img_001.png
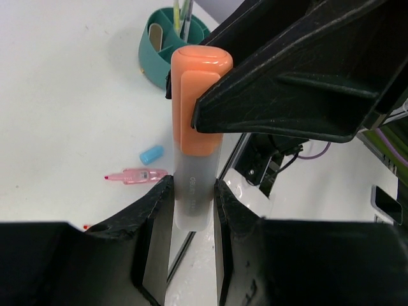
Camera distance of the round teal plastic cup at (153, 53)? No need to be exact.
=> 18 inches
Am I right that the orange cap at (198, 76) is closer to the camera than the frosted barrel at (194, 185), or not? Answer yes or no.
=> yes
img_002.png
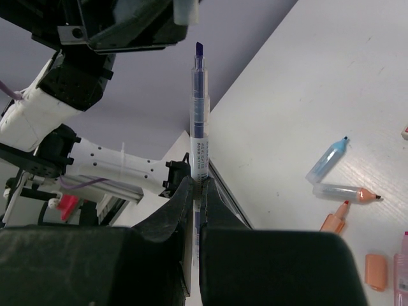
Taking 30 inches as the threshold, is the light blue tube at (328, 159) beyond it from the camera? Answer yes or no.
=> no
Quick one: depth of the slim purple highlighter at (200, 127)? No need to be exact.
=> 5 inches
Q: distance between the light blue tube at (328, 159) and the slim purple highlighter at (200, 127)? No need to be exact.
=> 15 inches
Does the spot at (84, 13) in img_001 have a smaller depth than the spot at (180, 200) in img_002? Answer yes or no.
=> no
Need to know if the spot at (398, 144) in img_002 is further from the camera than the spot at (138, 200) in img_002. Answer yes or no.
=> no
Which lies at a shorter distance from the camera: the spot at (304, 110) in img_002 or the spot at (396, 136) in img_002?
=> the spot at (396, 136) in img_002
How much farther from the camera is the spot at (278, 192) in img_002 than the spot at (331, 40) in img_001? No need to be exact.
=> 16 inches
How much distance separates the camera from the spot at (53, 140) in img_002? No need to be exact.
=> 17 inches
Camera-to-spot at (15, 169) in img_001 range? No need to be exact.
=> 15 inches
